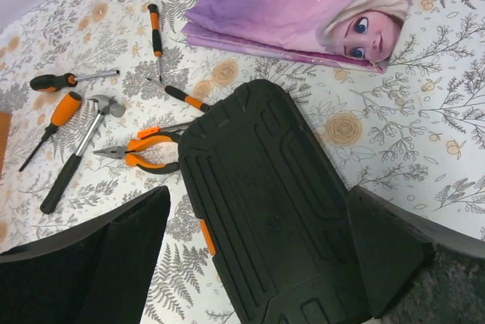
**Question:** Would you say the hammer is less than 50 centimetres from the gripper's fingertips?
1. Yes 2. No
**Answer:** 1

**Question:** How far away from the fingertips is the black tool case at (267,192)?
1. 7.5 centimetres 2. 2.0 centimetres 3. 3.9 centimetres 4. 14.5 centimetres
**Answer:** 4

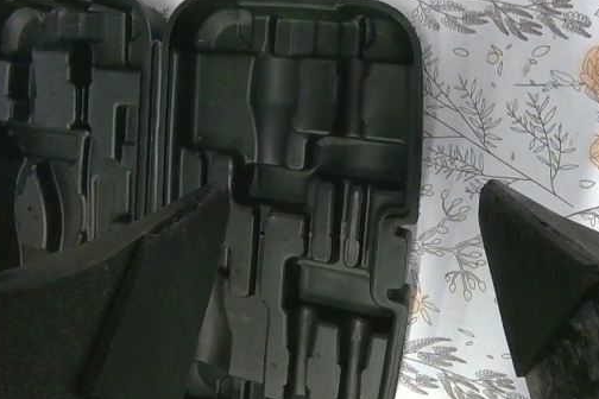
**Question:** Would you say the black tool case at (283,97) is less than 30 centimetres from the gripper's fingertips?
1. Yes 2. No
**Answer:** 1

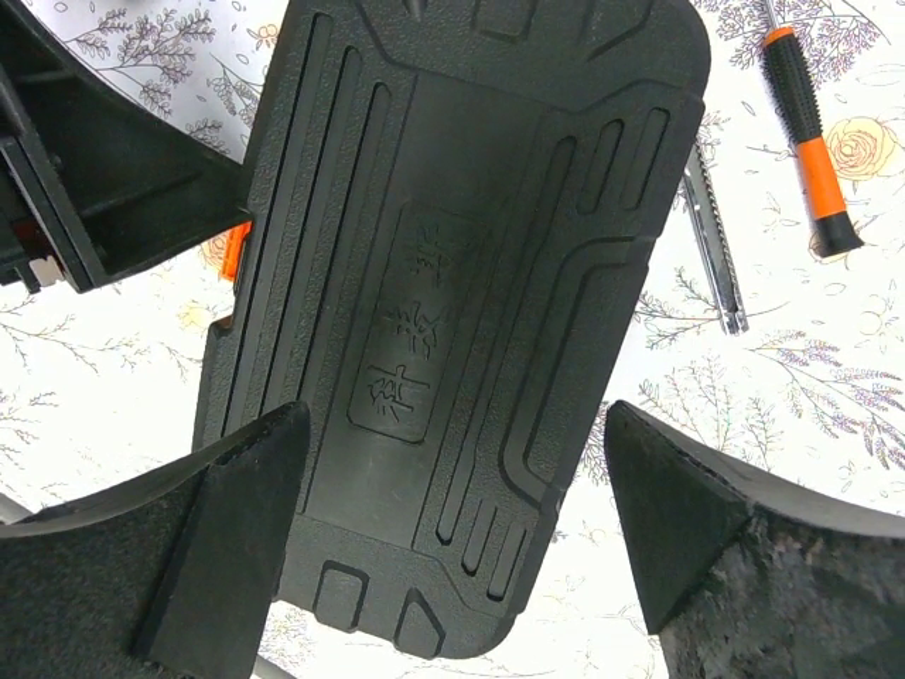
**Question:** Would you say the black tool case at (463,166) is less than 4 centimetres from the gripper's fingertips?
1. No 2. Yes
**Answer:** 1

